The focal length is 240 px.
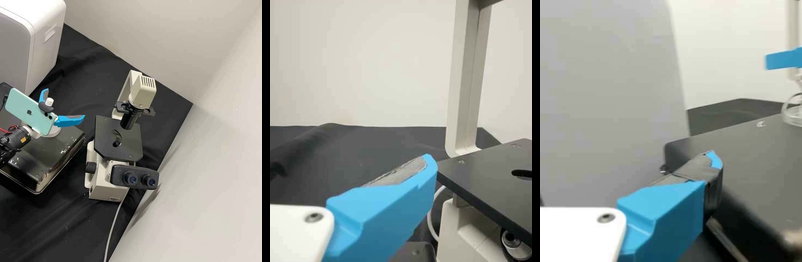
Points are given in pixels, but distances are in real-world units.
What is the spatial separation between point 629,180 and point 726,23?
4.145ft

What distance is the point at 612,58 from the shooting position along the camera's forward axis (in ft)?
1.265

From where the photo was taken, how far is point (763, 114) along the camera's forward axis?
104.7cm

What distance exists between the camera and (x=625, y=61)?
0.396m

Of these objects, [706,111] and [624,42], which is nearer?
[624,42]

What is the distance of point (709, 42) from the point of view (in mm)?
1373

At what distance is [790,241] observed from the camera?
0.172m

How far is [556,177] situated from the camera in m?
0.372

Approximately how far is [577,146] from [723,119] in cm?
79.6

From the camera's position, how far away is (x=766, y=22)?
4.102ft

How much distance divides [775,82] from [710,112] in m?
0.387

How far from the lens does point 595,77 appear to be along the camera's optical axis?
0.378 meters

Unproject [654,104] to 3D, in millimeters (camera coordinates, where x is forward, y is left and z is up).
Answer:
(430, 28, 48)

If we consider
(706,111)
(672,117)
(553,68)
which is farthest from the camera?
(706,111)

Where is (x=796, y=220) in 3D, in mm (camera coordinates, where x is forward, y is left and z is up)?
(190, -98, -70)

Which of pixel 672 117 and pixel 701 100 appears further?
pixel 701 100

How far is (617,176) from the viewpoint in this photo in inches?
16.35

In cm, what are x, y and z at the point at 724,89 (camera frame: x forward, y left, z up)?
(148.3, -32.5, 25.5)

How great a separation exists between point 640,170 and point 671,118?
11.0cm

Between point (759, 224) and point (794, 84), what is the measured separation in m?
1.193

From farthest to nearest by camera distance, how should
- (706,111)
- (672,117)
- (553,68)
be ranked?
(706,111), (672,117), (553,68)

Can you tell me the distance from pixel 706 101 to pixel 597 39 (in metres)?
1.124

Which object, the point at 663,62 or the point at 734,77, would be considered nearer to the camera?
the point at 663,62
